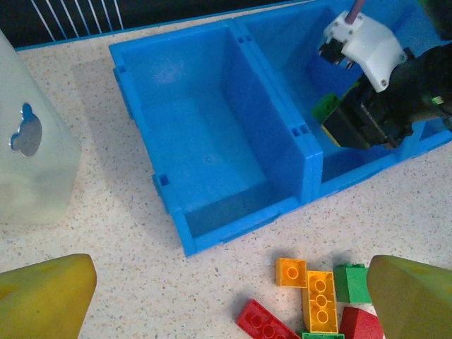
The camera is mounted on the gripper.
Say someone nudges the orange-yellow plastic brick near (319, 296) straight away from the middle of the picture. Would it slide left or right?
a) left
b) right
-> b
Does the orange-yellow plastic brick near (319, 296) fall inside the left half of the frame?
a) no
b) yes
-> a
